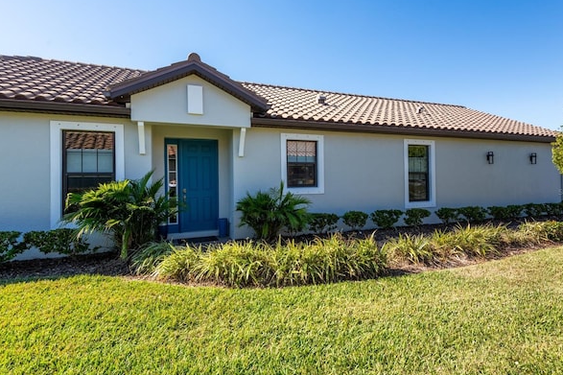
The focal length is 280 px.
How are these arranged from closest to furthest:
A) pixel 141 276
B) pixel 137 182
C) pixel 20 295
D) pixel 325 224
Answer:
pixel 20 295 → pixel 141 276 → pixel 137 182 → pixel 325 224

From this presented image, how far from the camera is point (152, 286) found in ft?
15.0

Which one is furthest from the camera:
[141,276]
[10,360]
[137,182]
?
[137,182]

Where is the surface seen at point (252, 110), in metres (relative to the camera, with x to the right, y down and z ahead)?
(-0.76, -2.05, 7.62)

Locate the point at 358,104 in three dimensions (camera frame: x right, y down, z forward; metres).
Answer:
(3.21, -3.48, 11.82)

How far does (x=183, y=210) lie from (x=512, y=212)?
11448 millimetres

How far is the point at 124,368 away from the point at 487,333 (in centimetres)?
382

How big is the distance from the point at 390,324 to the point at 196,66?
6.69 meters

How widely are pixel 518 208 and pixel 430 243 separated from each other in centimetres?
684

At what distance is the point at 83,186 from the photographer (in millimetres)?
6669

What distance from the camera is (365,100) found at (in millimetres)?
13020

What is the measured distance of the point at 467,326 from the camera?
129 inches

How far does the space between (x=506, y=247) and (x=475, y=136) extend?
493 centimetres

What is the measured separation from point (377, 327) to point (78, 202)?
5.86m

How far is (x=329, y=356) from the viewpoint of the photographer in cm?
277

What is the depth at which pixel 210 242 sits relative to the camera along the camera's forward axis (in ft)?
24.6

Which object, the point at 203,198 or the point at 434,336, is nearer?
the point at 434,336

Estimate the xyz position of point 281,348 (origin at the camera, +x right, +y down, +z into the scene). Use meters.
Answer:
(0.00, 1.65, 2.88)

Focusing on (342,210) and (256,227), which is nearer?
(256,227)

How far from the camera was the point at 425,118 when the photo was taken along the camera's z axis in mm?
11158

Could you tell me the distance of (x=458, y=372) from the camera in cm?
252

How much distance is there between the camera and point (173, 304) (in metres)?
3.90

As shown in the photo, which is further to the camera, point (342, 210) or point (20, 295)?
point (342, 210)
